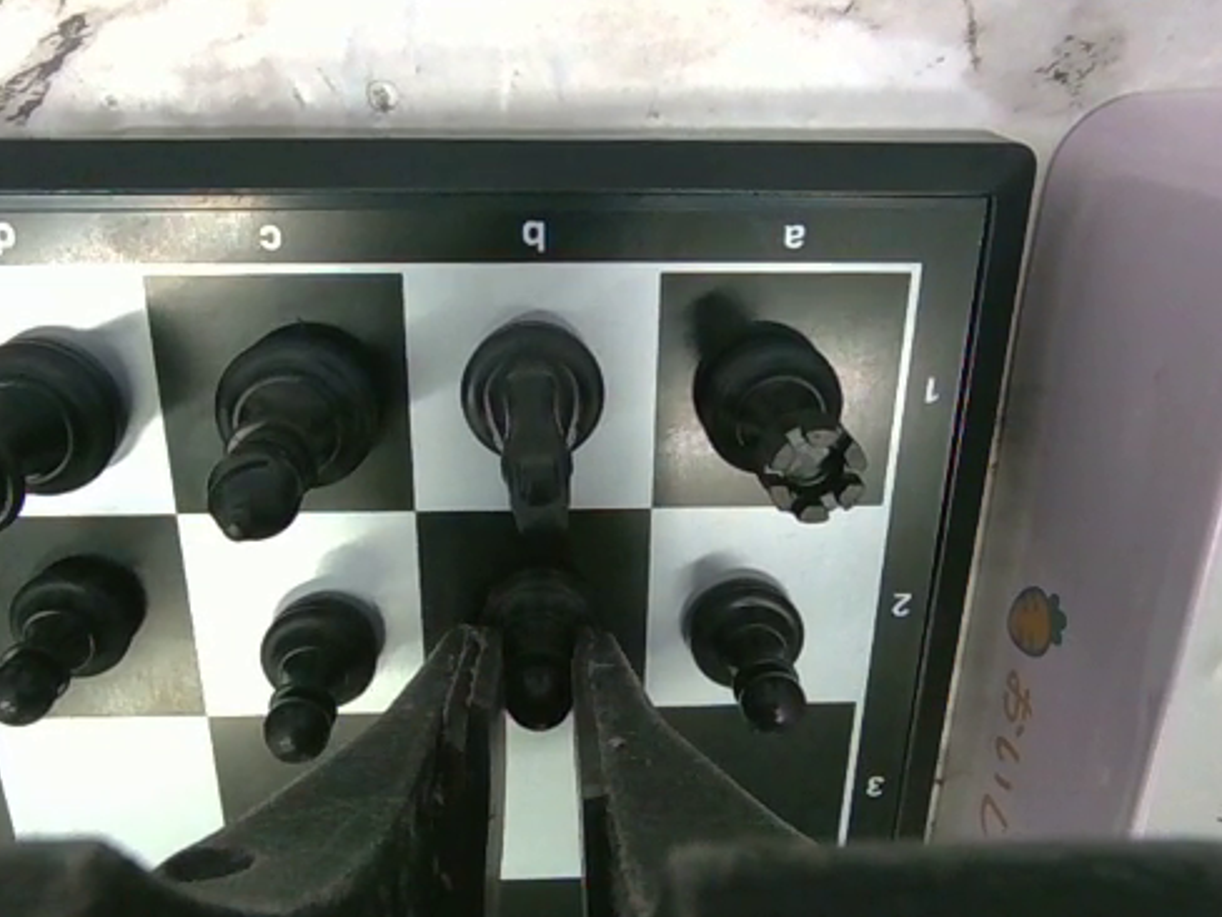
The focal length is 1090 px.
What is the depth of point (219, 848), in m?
0.078
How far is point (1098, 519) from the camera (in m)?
0.135
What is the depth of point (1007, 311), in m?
0.138
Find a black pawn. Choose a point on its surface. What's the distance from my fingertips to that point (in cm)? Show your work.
Where the fingertips would meet: at (538, 653), depth ≈ 14.9 cm
Black pawn: at (81, 602), depth ≈ 14.3 cm
Forward = object depth − fingertip depth = 14.3 − 14.9 = -0.6 cm
Right of the fingertips ≈ -6.0 cm
Down from the fingertips ≈ -0.7 cm
Total distance = √(forward² + right² + down²) = √((-0.6)² + (-6.0)² + (-0.7)²) = 6.1 cm
